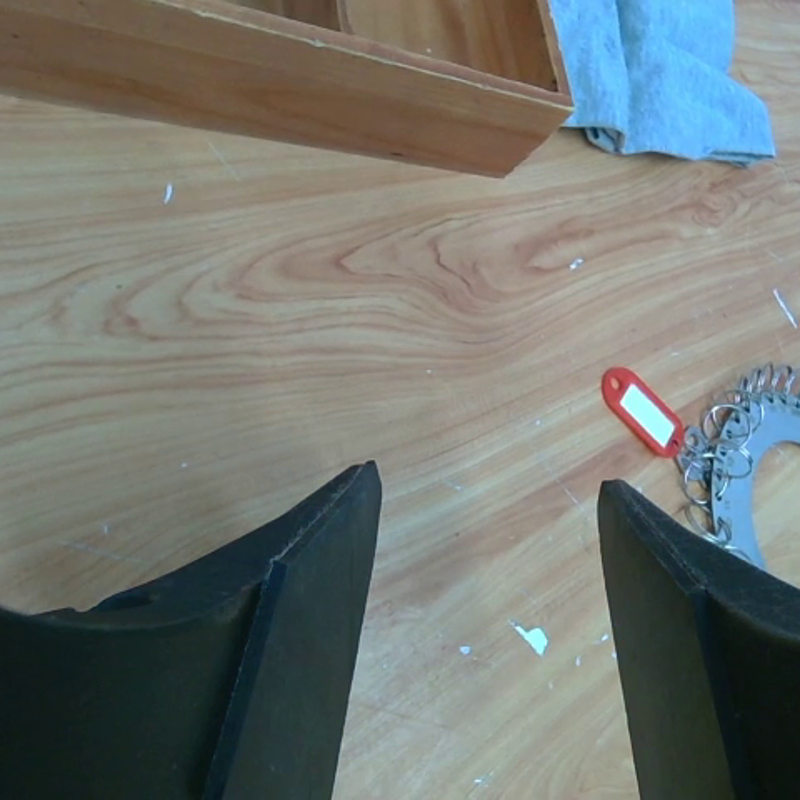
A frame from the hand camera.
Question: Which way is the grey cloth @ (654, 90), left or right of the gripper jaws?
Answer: Right, I think.

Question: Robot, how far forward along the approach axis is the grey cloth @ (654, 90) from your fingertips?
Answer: 24.6cm more.

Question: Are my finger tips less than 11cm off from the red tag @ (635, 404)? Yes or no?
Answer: no

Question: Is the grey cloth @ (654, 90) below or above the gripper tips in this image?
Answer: The grey cloth @ (654, 90) appears above the gripper tips in the image.

